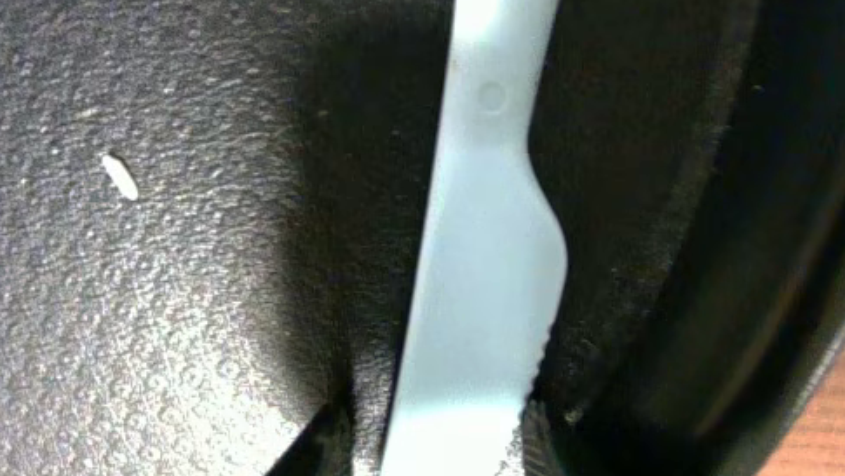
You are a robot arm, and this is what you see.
Along the gripper's pointing direction, how far is the fingertip plane from the white spoon @ [486, 229]? Answer in a sentence.
The forward offset of the white spoon @ [486, 229] from the gripper's fingertips along the tool axis is 7mm.
how far should the hand go to the side and up or down to be in front of the white spoon @ [486, 229]
Answer in a sentence.
For the TCP to aim directly at the white spoon @ [486, 229], the required in-plane correction is 7mm right and 37mm up.
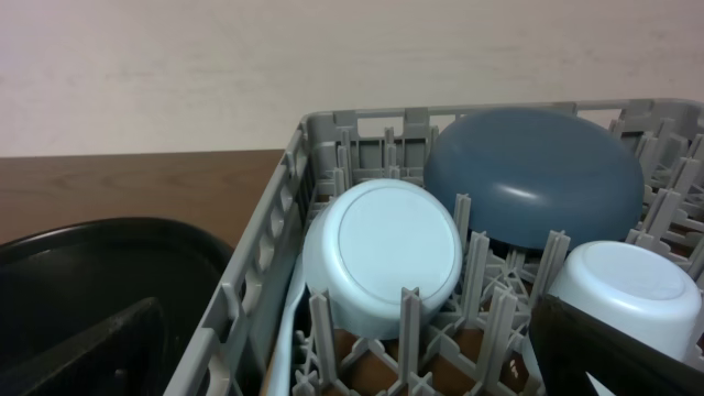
Along the gripper's pointing direction, how far is the fingertip plane from the white spoon @ [288, 329]? Answer in a sentence.
The forward offset of the white spoon @ [288, 329] from the gripper's fingertips along the tool axis is 128mm.
how far should the hand go to the side and up or down to be in front of the white spoon @ [288, 329]
Answer in a sentence.
For the TCP to aim directly at the white spoon @ [288, 329], the required in-plane correction is 45mm left and 129mm down.
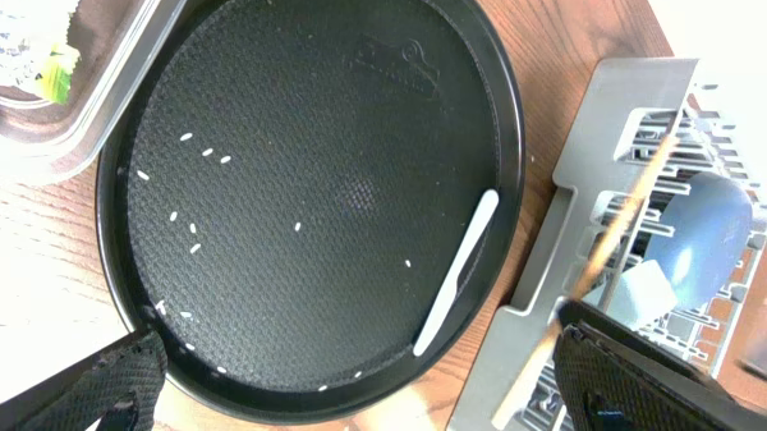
Along the gripper's pointing direction, how far is the fingertip plane from the white spoon @ [457, 271]? Answer in a sentence.
The forward offset of the white spoon @ [457, 271] from the gripper's fingertips along the tool axis is 262mm.
how far should the hand go to the side and up or down to be in front of the yellow wrapper @ [59, 74]
Answer in a sentence.
For the TCP to aim directly at the yellow wrapper @ [59, 74], the required in-plane correction is 135mm left and 42mm up.
